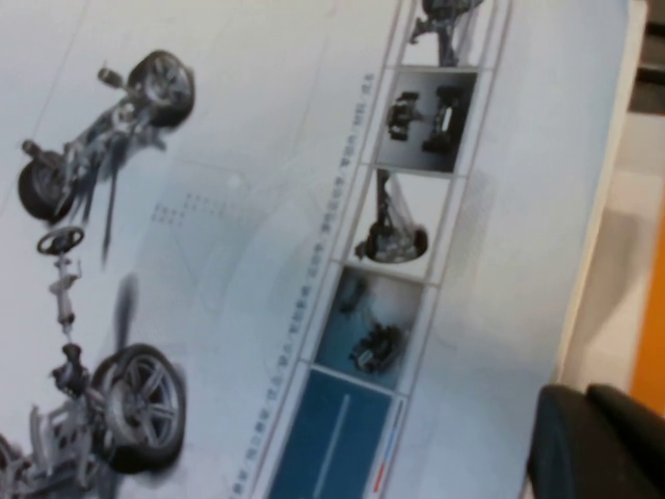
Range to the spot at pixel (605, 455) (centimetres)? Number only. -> 8.9
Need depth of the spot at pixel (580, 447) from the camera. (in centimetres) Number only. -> 9.2
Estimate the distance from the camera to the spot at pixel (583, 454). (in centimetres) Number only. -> 9.0
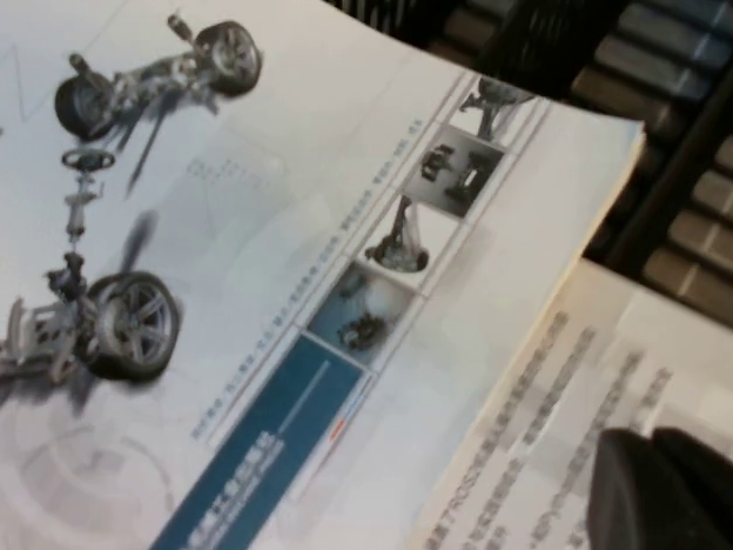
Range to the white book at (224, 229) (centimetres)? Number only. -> 21.8
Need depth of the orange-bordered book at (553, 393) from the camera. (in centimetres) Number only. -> 19.4
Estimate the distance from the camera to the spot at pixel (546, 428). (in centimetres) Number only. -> 19.1
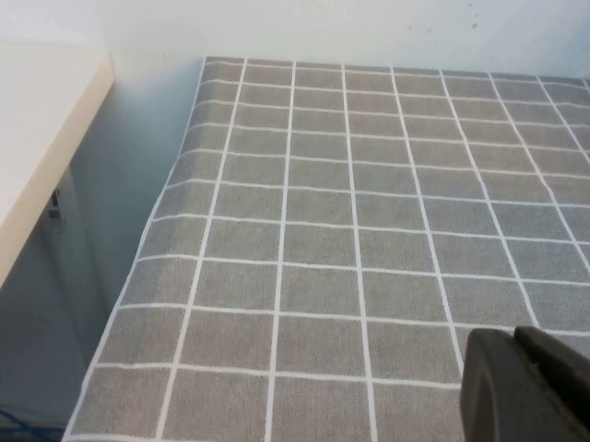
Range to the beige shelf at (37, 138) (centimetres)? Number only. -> 44.7
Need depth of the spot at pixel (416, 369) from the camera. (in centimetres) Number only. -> 29.3
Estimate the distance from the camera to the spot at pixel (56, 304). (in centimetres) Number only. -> 75.6
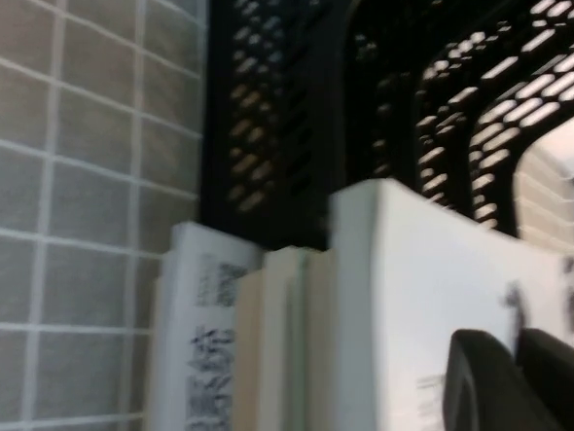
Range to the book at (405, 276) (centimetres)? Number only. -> 23.3
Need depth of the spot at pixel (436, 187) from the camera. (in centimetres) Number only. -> 50.2
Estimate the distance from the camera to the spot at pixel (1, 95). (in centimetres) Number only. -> 28.3
